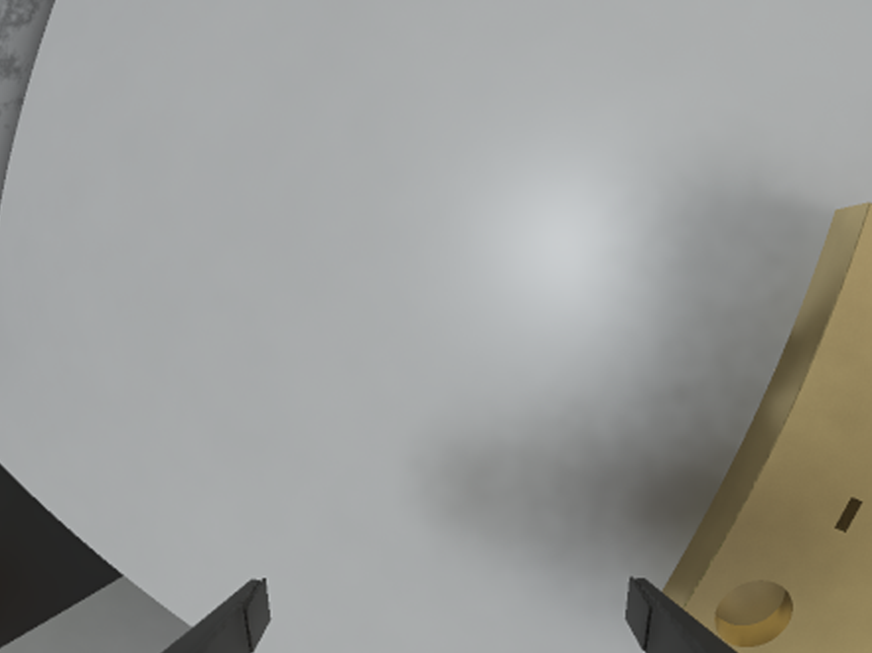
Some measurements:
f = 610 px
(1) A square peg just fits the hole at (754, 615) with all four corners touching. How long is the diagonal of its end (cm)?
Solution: 3
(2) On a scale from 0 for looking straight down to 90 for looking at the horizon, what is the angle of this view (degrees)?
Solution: 20
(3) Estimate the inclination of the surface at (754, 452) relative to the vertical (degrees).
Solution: 0
